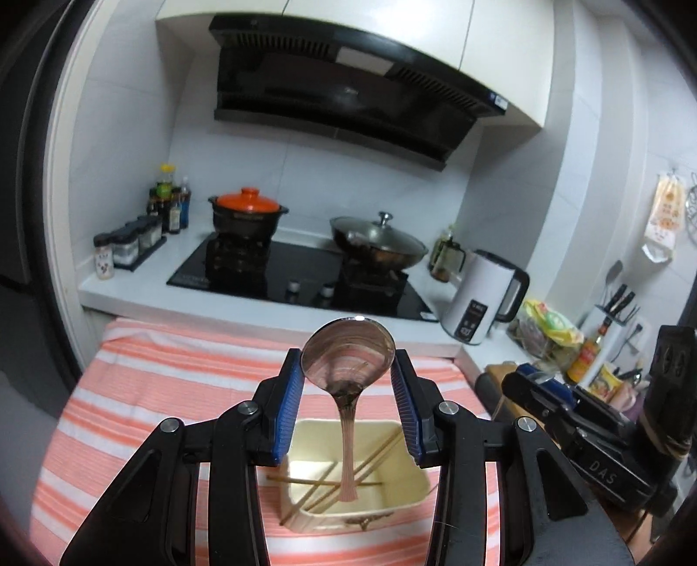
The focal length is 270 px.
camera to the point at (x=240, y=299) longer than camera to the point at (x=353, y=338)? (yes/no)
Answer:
Yes
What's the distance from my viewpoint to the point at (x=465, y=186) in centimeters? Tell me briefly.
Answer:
It's 107.8 cm away.
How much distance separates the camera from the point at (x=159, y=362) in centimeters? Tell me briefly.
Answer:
Close to 42.1 cm.
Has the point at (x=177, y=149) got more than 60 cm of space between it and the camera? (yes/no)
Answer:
Yes
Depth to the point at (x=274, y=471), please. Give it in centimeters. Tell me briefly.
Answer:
Roughly 32.1 cm.
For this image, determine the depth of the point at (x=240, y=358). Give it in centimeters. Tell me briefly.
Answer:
It's 49.9 cm away.
